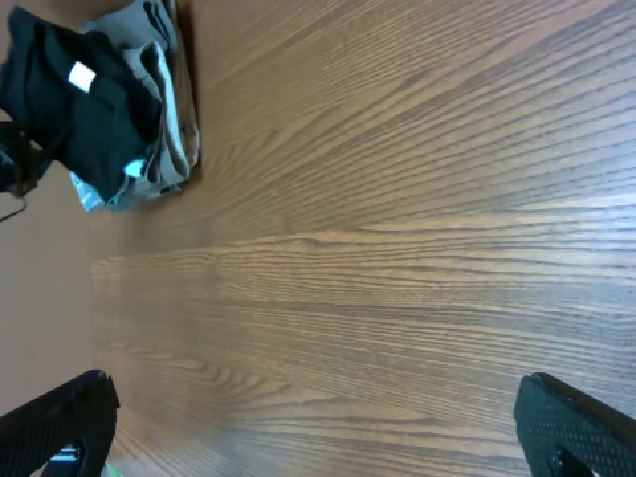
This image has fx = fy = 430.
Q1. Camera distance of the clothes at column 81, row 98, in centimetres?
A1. The depth is 55.3 cm.

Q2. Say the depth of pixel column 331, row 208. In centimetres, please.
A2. Maybe 42.6 cm.

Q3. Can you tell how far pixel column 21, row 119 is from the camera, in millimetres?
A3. 539 mm, roughly.

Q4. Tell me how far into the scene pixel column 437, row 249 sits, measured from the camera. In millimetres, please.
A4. Close to 346 mm.

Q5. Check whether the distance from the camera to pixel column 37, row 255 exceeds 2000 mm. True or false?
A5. False.

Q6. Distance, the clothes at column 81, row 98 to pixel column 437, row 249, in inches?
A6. I'd say 19.4 in.

